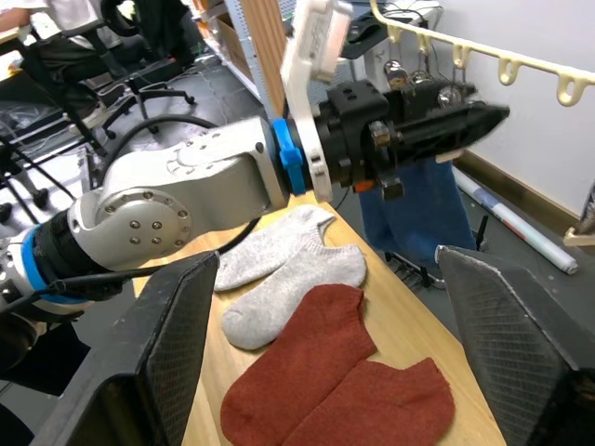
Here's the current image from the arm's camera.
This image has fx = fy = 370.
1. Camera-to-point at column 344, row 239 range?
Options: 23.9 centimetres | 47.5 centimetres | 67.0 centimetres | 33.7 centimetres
47.5 centimetres
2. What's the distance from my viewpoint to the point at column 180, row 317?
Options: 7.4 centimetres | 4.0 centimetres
7.4 centimetres
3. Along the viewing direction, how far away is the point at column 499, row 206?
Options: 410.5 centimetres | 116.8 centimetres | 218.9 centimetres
116.8 centimetres
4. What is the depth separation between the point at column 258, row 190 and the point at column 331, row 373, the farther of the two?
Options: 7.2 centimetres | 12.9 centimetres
12.9 centimetres
